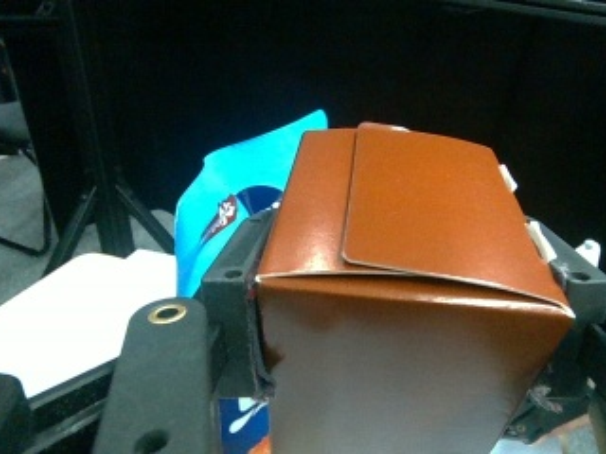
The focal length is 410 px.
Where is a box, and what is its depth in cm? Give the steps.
Position in the image: (413, 307)
Edge pixels: (258, 291), (561, 291)
Apparent size = 561 - 258 = 303 px
True size ≈ 5.3 cm
Distance from the camera = focal length × true size / apparent size = 410 × 5.3 / 303 = 7.2 cm
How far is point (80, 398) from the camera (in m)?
0.065
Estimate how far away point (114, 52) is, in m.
1.193
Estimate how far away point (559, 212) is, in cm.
103.7
